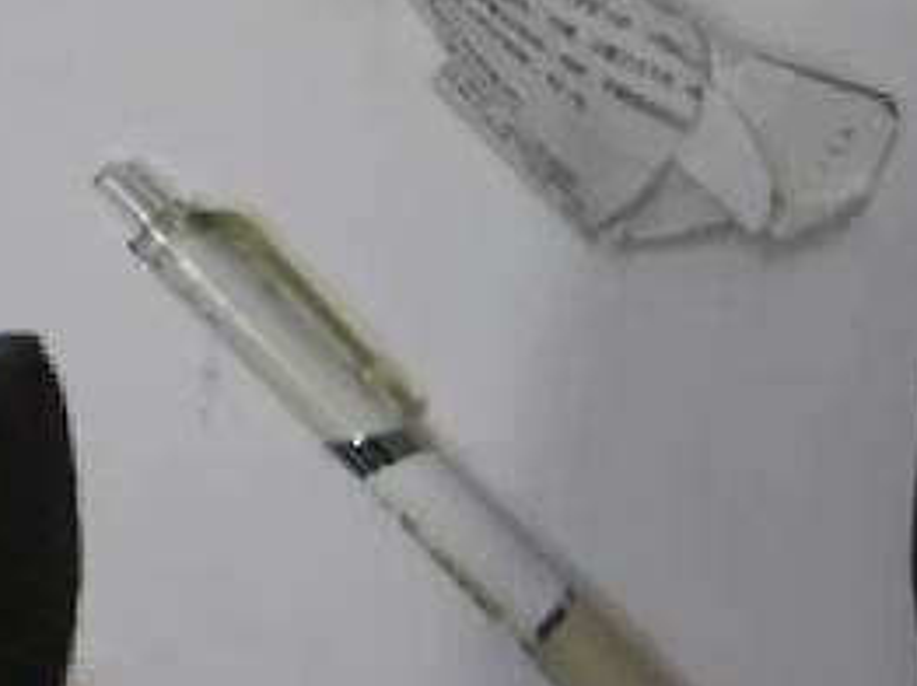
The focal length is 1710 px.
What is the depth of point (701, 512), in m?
0.260
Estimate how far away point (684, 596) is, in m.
0.260
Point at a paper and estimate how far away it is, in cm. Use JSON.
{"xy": [586, 22], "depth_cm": 22.8}
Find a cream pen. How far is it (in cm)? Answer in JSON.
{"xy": [449, 516], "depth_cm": 25.2}
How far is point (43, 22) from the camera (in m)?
0.262
